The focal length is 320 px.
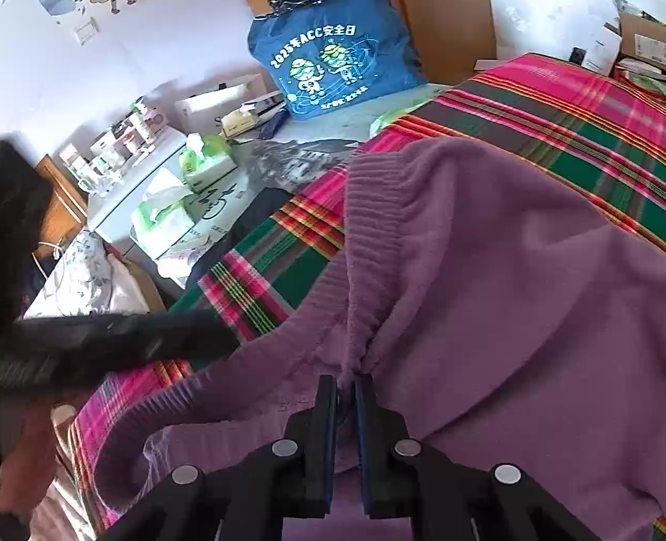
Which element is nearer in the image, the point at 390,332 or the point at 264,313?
the point at 390,332

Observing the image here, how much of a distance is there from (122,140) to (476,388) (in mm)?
1241

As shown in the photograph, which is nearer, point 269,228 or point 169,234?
point 269,228

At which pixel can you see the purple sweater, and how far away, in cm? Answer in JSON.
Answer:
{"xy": [533, 309], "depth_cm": 11.7}

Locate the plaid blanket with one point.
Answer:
[628,141]

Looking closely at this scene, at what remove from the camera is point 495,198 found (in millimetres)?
145

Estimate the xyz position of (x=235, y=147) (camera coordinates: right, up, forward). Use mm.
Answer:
(-206, 263, 630)

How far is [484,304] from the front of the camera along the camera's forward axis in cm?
12.8

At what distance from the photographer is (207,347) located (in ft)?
0.397

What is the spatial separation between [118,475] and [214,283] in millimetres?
152

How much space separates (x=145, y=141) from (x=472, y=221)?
3.774 feet

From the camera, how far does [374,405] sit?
9.8cm

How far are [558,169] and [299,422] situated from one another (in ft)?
0.768

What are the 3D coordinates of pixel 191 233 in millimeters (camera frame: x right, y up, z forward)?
(-235, 65, 498)

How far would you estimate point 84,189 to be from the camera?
0.793 meters

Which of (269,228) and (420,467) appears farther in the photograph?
(269,228)

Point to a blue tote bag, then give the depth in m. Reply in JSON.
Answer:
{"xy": [334, 68], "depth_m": 0.510}

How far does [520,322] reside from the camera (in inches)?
4.64

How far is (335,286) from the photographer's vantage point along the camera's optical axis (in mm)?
172

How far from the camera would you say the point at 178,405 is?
0.481 ft
